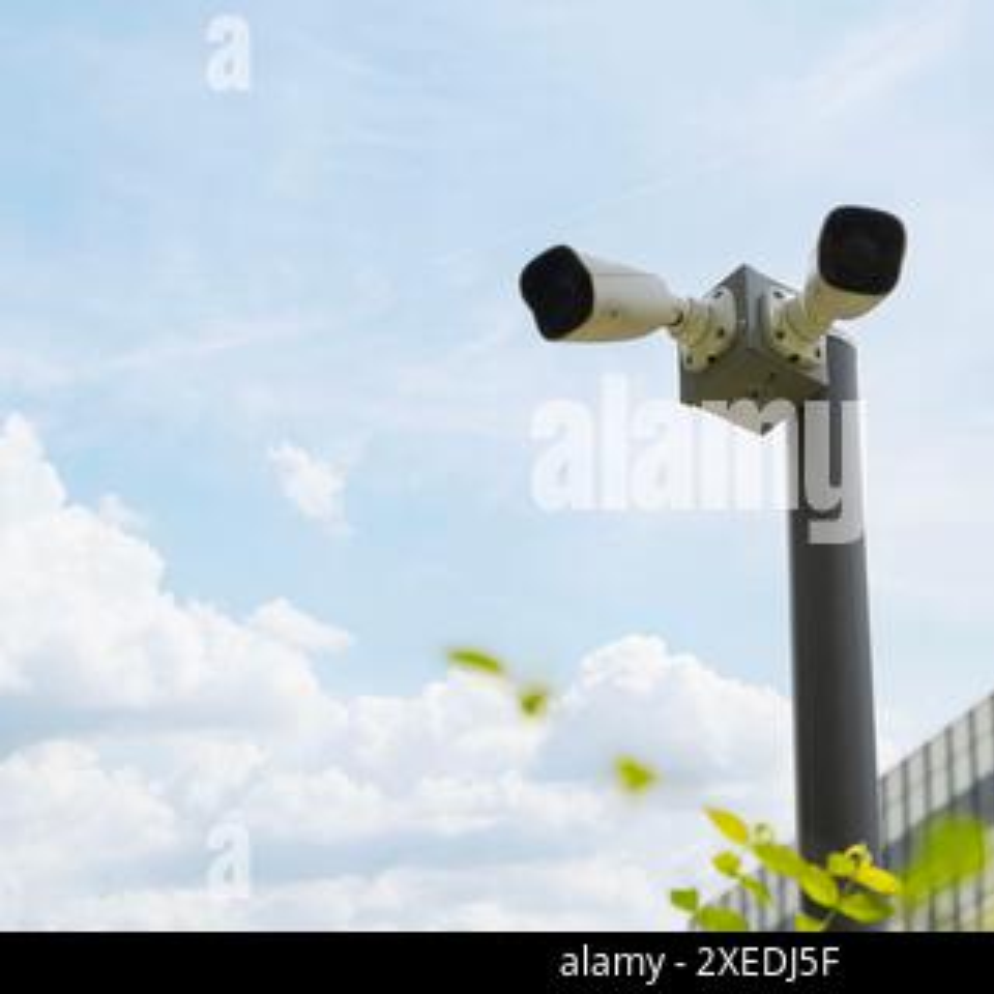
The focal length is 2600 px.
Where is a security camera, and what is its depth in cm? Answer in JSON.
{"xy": [622, 305], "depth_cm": 281.8}
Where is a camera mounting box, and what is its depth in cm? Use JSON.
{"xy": [753, 364], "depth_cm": 287.5}
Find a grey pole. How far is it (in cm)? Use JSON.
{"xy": [830, 629], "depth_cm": 273.2}
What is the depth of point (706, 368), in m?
2.921
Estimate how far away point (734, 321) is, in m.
2.886
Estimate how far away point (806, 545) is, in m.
2.772
